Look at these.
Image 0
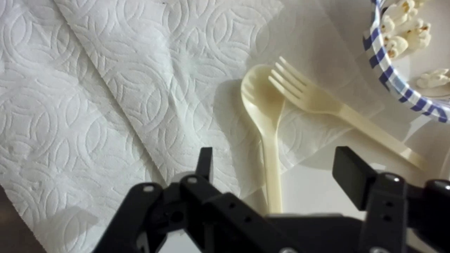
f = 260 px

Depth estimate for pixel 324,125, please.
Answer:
0.21 m.
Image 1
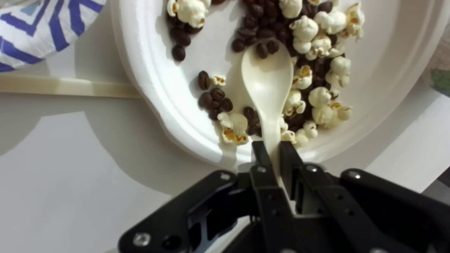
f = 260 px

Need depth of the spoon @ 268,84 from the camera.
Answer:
0.18 m.
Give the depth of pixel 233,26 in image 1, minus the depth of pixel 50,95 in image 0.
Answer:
-0.04 m.
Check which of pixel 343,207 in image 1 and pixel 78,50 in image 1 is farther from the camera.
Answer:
Pixel 78,50 in image 1.
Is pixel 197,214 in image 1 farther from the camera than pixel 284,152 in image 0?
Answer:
No.
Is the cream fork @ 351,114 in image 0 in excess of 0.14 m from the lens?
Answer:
Yes.
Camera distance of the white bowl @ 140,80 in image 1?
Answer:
0.14 m.
